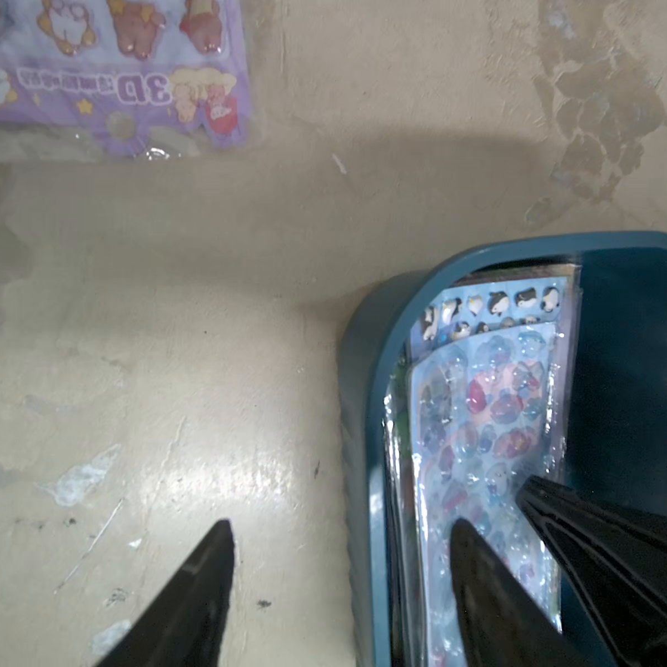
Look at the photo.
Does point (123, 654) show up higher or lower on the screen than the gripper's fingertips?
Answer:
lower
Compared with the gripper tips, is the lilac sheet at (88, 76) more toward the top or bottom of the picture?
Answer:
top
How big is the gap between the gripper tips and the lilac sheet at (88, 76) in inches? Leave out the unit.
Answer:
6.4
